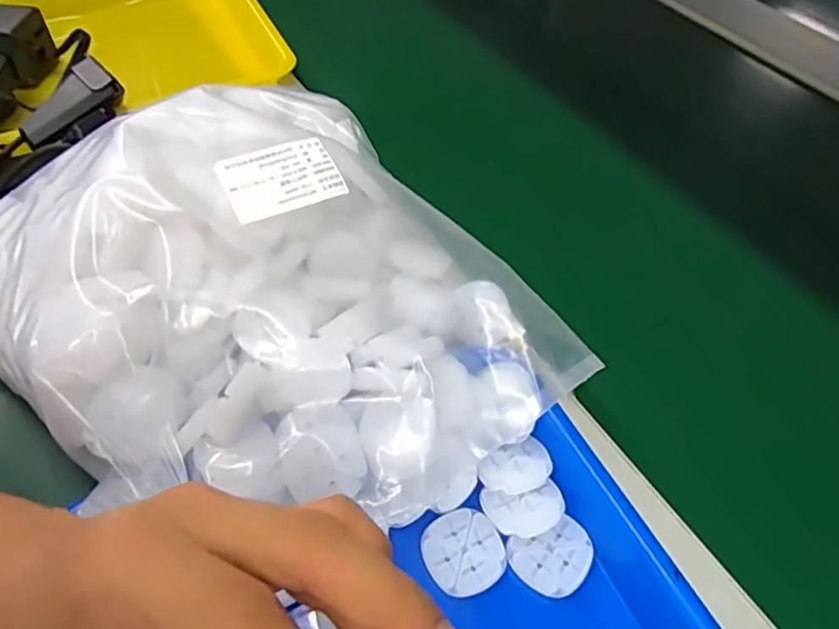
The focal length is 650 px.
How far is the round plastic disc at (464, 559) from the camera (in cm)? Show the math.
Edge pixels: (444, 514), (483, 593)
Physical size ≈ 4.0 cm
Apparent size = √((483 - 444)² + (593 - 514)²) = 88 px
Distance from the camera = focal length · physical size / apparent size = 650 · 4.0 / 88 = 29.5 cm
